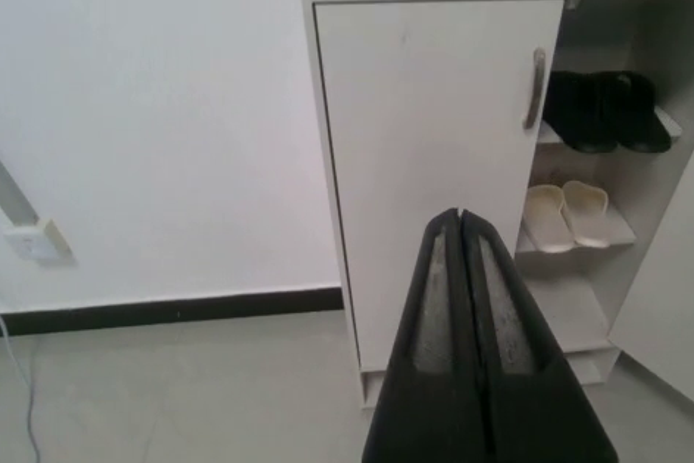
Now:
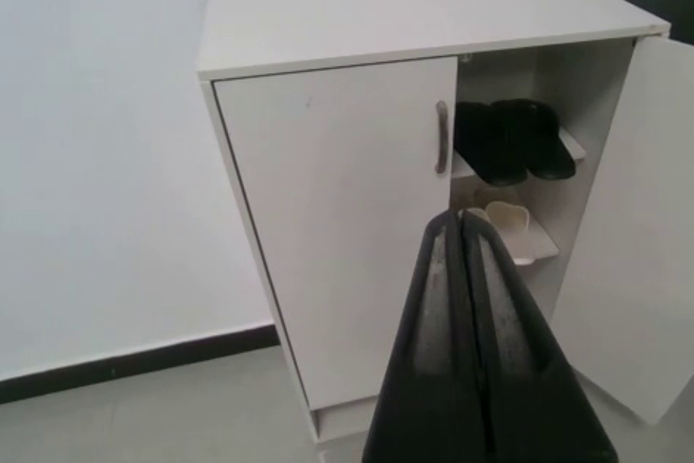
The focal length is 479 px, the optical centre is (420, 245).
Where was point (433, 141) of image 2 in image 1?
[525, 93]
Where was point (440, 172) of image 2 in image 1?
[527, 128]
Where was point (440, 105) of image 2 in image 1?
[538, 53]
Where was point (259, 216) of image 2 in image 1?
[341, 155]
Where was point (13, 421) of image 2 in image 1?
[89, 347]
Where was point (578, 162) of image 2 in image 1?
[674, 139]
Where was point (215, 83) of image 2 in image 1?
[316, 5]
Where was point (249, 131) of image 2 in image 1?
[344, 61]
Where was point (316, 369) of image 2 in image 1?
[375, 328]
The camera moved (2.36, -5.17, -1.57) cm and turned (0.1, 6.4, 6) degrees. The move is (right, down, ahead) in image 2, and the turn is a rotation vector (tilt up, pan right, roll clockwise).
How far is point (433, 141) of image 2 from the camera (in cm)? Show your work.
Same point in image 1: (525, 93)
Lens distortion: small
Without the rotation = (525, 93) rotated by (-0.1, -6.4, -6) degrees = (454, 89)
Disparity in y = 89 - 141 = -52 px
Pixels from centre = 89 - 245 = -156 px
Depth = (focal length · move down - pixels from centre · move ahead) / disparity = (479 · (-5.17) - (-156) · (-1.57)) / (-52) = (-2476.43 - 244.92) / (-52) = -2721.35 / (-52) = 52.3 cm
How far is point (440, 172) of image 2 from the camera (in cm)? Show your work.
Same point in image 1: (527, 128)
Lens distortion: small
Without the rotation = (527, 128) rotated by (-0.1, -6.4, -6) degrees = (460, 123)
Disparity in y = 123 - 172 = -49 px
Pixels from centre = 123 - 245 = -122 px
Depth = (focal length · move down - pixels from centre · move ahead) / disparity = (479 · (-5.17) - (-122) · (-1.57)) / (-49) = (-2476.43 - 191.54) / (-49) = -2667.97 / (-49) = 54.4 cm
